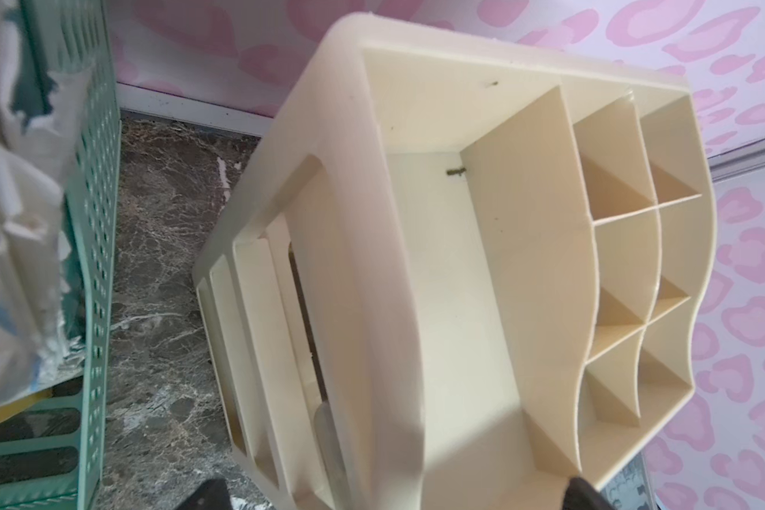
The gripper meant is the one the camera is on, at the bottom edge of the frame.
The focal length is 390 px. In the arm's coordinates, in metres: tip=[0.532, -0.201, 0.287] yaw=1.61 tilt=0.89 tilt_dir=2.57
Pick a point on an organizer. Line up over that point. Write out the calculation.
Organizer: pixel (451, 272)
Going straight down, the gripper lands at: (392, 497)
Error right in the image ≈ 0.052 m
Error up in the image ≈ 0.067 m
Image right, in the arm's axes = (cos(yaw), sin(yaw)) = (cos(1.61), sin(1.61)) = (-0.039, 0.999)
Image up, in the arm's axes = (-sin(yaw), cos(yaw)) = (-0.999, -0.039)
Move = error right * image right + error up * image up = 0.052 * (-0.039, 0.999) + 0.067 * (-0.999, -0.039) = (-0.069, 0.049) m
Target = tip + move = (0.532, -0.201) + (-0.069, 0.049) = (0.463, -0.152) m
Distance to move = sqrt((-0.069)^2 + 0.049^2) = 0.085 m
Lined up already (within 0.02 m)? 0.085 >= 0.02, so no
